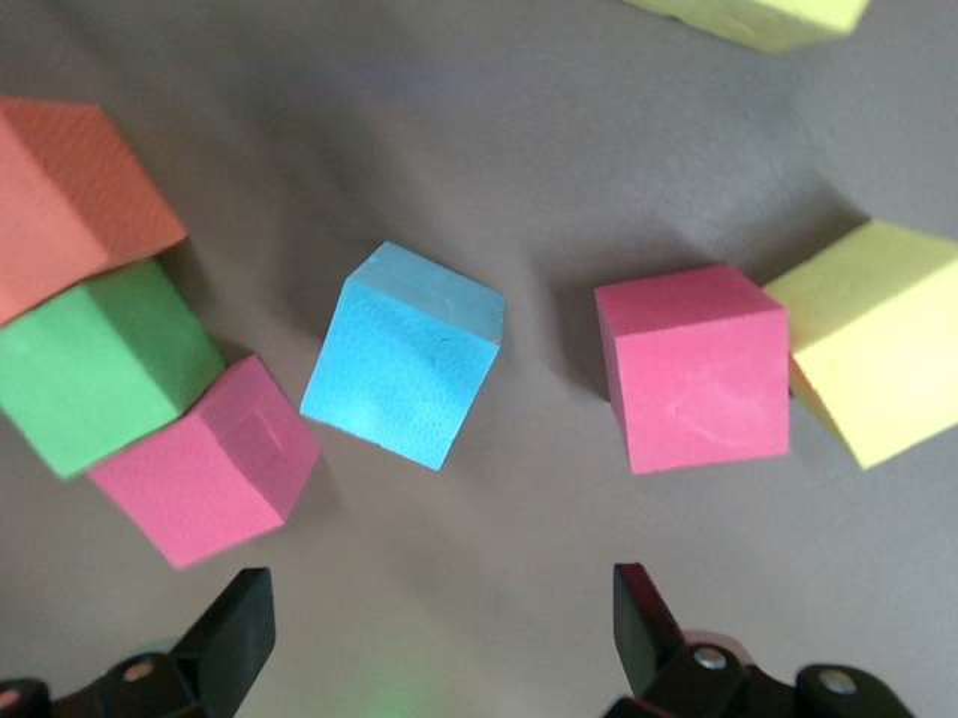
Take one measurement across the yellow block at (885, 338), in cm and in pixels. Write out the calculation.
Real size ~ 8.4 cm
Edges: (837, 242), (934, 435)
Size in the image = sqrt((934 - 837)**2 + (435 - 242)**2) = 216 px
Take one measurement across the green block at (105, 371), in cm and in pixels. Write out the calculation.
Real size ~ 6.0 cm
Edges: (62, 295), (142, 437)
Size in the image = sqrt((142 - 62)**2 + (437 - 295)**2) = 163 px
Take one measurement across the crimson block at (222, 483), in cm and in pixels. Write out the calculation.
Real size ~ 5.7 cm
Edges: (178, 422), (259, 533)
Size in the image = sqrt((259 - 178)**2 + (533 - 422)**2) = 137 px
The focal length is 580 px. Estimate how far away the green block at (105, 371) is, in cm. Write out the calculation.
Depth = focal length * real size / size in the image = 580 * 6.0 / 163 = 21.3 cm
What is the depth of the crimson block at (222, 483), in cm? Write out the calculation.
Depth = focal length * real size / size in the image = 580 * 5.7 / 137 = 24.1 cm
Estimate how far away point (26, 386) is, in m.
0.221
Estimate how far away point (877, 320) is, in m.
0.196
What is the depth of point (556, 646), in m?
0.342
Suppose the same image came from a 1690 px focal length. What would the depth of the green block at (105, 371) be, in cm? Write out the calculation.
Depth = focal length * real size / size in the image = 1690 * 6.0 / 163 = 62.2 cm
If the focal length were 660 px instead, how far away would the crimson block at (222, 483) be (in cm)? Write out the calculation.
Depth = focal length * real size / size in the image = 660 * 5.7 / 137 = 27.5 cm
